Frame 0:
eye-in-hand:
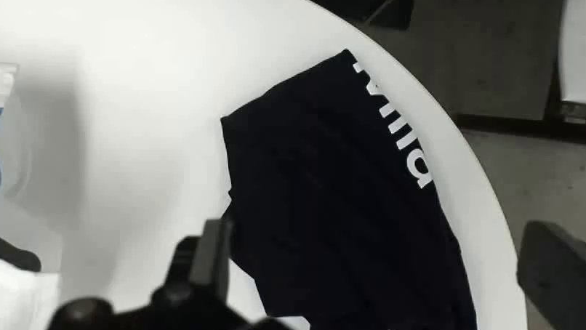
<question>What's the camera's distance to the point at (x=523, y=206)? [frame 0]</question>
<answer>1423mm.</answer>
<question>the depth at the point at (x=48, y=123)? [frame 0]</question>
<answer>560mm.</answer>
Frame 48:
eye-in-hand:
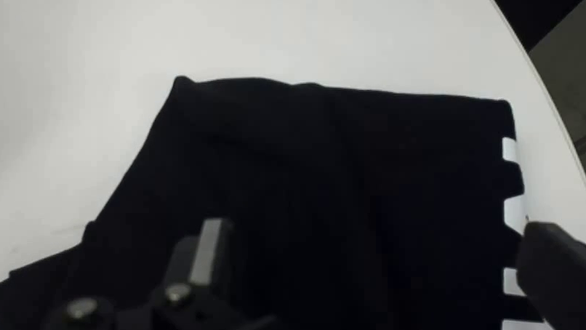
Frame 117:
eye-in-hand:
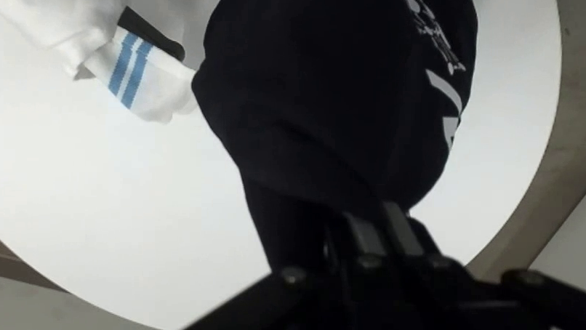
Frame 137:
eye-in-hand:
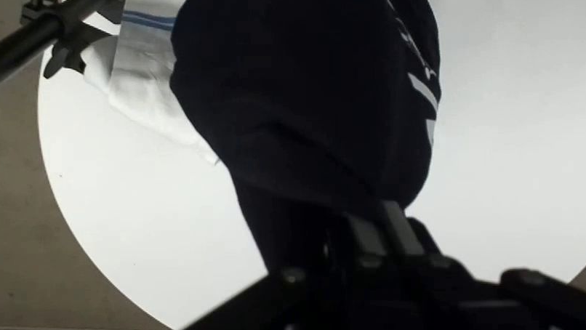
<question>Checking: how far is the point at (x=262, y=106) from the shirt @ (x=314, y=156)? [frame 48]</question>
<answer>37mm.</answer>
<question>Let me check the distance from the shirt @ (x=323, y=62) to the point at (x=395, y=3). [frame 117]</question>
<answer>41mm.</answer>
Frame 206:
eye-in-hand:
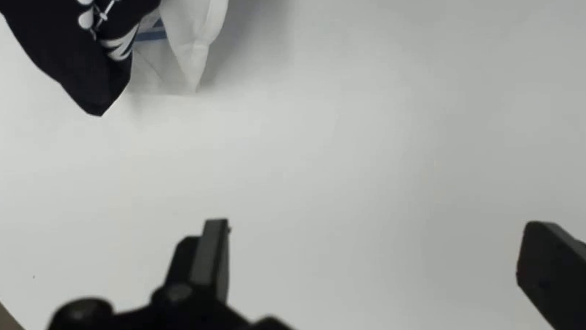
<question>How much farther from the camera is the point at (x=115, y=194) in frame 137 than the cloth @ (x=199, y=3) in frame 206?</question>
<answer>447mm.</answer>
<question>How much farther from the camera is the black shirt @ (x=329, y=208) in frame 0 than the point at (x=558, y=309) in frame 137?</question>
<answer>468mm.</answer>
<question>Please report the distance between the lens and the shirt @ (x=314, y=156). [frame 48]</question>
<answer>256mm.</answer>
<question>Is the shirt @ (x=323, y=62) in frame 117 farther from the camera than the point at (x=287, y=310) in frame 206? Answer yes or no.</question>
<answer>No.</answer>
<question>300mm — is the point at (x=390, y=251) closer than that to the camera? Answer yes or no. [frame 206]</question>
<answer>No.</answer>
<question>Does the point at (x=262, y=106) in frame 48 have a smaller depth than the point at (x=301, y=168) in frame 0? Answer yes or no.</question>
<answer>Yes.</answer>
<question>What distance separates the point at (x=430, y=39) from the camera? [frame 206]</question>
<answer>634mm.</answer>
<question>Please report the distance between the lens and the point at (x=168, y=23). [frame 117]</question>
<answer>698mm.</answer>
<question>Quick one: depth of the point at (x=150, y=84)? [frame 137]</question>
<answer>509mm.</answer>
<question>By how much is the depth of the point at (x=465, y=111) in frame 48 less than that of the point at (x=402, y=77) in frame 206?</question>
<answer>386mm.</answer>
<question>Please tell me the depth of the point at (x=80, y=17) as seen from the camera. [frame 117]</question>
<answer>440mm.</answer>
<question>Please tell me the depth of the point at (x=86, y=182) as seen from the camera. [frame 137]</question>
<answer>854mm.</answer>
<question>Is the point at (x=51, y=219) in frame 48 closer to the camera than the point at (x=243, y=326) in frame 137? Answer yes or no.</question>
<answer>No.</answer>
